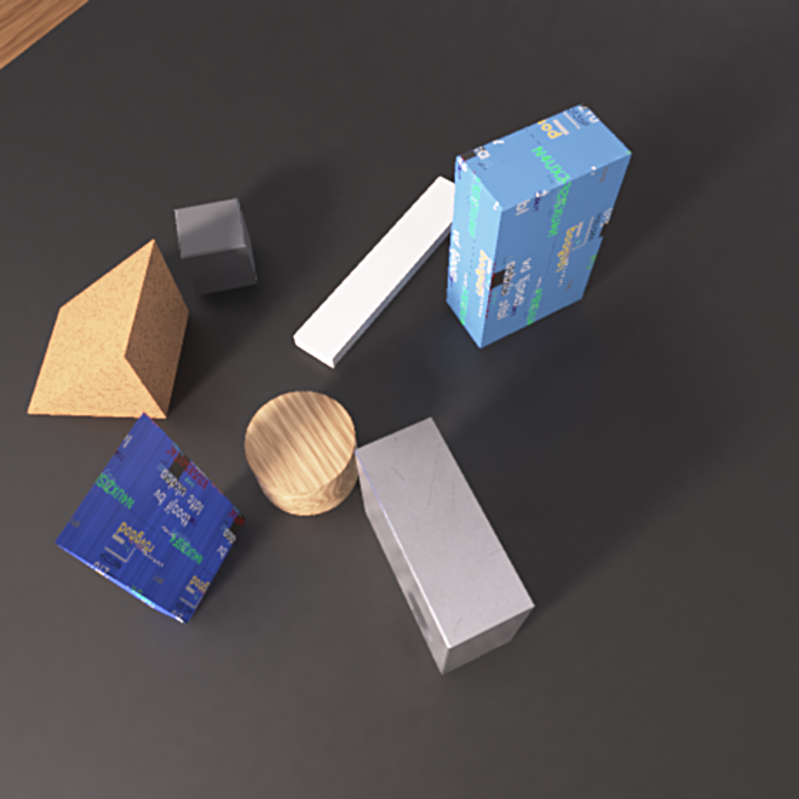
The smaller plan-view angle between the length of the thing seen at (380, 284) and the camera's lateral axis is 54 deg.
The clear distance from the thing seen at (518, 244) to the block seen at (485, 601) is 6.8 centimeters.
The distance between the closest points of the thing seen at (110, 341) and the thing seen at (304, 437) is 4.6 centimeters.
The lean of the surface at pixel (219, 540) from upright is 11 deg.
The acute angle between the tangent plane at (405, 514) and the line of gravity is 90 deg.
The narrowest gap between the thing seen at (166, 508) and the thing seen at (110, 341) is 4.6 centimeters.
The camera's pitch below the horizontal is 62 deg.
